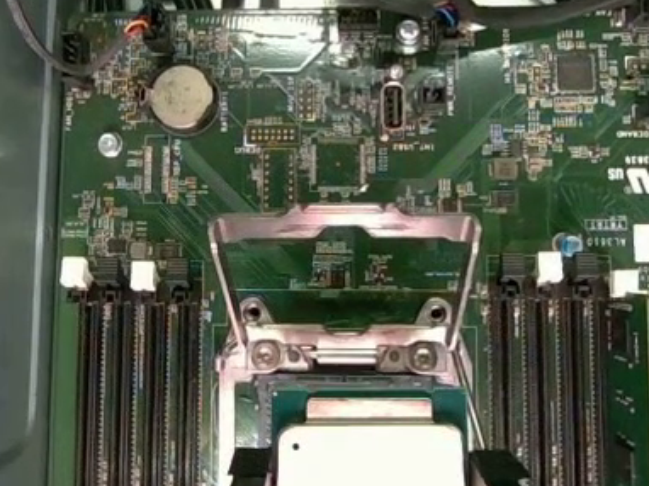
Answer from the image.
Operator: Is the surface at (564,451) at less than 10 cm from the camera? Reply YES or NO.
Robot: NO
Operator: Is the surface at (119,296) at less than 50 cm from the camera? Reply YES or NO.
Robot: YES
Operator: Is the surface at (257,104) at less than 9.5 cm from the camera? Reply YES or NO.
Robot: NO
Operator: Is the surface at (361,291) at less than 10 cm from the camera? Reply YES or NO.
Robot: NO
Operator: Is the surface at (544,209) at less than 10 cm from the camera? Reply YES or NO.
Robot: NO
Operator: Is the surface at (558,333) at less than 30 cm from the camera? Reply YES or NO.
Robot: YES
